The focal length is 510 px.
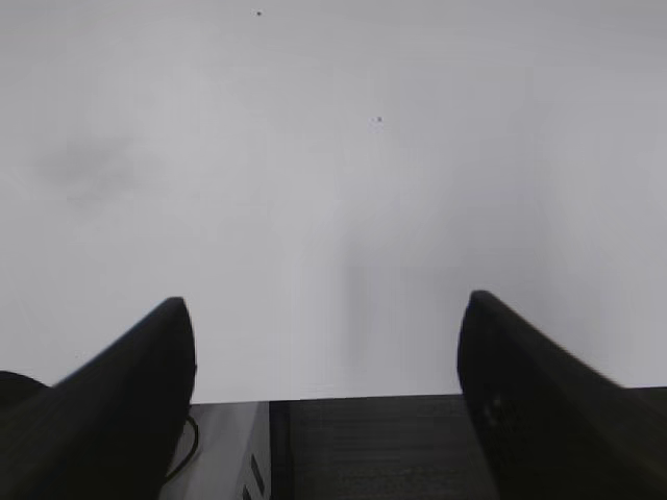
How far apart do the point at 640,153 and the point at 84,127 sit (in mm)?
293

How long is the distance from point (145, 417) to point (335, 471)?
37.78 inches

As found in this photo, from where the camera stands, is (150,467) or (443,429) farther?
(443,429)

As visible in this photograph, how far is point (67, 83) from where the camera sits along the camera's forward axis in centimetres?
26.2

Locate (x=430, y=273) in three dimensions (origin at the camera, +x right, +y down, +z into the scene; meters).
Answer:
(0.052, 0.023, 0.281)

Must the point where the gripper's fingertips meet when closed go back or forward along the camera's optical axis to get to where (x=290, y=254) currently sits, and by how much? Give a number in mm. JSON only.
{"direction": "forward", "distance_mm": 157}

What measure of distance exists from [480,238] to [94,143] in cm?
21.0

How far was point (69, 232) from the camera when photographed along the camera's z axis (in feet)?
0.893

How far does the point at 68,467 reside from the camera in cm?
6.6

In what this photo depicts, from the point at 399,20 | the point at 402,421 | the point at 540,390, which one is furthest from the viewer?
the point at 402,421

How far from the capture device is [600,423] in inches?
2.76

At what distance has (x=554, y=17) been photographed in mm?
266

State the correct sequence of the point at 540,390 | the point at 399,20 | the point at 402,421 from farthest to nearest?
the point at 402,421 → the point at 399,20 → the point at 540,390

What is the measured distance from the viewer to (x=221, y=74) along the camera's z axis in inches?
10.40

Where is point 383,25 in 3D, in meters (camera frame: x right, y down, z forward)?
(0.024, -0.106, 0.264)

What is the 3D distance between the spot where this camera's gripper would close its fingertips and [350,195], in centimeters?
16.0

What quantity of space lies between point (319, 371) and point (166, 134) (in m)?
0.152

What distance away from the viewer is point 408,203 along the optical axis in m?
0.276

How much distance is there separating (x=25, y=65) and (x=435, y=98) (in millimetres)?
209

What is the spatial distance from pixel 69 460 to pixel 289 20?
0.785 ft

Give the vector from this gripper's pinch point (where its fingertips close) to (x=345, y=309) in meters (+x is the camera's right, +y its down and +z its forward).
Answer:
(0.007, 0.018, 0.161)

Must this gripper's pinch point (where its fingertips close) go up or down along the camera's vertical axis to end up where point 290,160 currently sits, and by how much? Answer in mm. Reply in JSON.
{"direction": "up", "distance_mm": 63}

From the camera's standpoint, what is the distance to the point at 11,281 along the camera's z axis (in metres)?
0.274

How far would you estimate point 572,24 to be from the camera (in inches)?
10.51

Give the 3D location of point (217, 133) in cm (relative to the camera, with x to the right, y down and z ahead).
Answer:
(-6.2, -5.1, 26.8)

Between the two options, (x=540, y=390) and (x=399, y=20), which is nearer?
(x=540, y=390)

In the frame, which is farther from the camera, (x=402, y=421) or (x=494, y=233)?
(x=402, y=421)
